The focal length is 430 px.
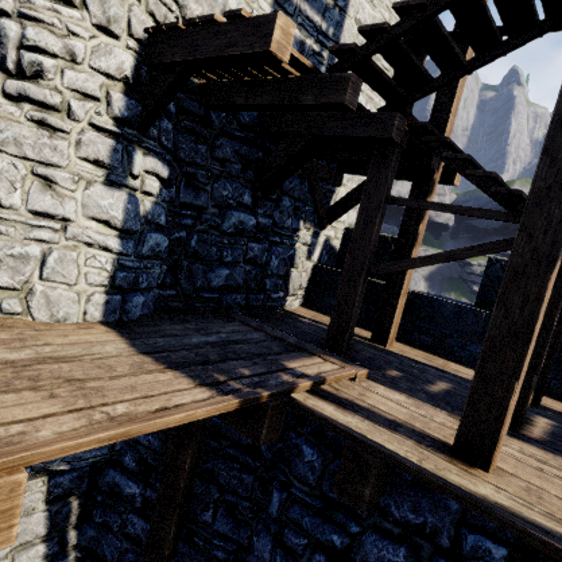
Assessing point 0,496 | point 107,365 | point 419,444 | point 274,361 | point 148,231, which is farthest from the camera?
point 148,231

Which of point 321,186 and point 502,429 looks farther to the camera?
point 321,186

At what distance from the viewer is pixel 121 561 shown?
17.4ft

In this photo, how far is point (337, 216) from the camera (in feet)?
31.8

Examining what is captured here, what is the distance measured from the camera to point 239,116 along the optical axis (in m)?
6.82

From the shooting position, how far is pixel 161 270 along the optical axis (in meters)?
6.09

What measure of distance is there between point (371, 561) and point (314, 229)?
266 inches

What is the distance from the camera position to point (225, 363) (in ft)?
15.5

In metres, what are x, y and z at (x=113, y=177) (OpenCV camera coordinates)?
(-1.96, -1.22, 4.85)

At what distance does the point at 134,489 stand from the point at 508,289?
481 centimetres

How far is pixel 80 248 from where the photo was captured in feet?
15.5

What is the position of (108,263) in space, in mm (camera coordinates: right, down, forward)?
(-2078, -212, 4988)

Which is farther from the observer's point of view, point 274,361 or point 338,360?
point 338,360

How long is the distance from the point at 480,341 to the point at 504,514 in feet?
16.8

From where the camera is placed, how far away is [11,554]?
484 cm

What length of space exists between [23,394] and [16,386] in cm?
15

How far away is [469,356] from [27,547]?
7.32 meters

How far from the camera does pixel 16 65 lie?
4152 mm

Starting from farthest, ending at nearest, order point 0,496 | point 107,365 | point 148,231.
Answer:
point 148,231
point 107,365
point 0,496

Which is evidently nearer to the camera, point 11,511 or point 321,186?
point 11,511

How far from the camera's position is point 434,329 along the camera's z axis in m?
8.46

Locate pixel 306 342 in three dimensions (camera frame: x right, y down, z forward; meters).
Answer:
(0.34, 0.89, 6.34)

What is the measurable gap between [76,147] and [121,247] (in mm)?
1244
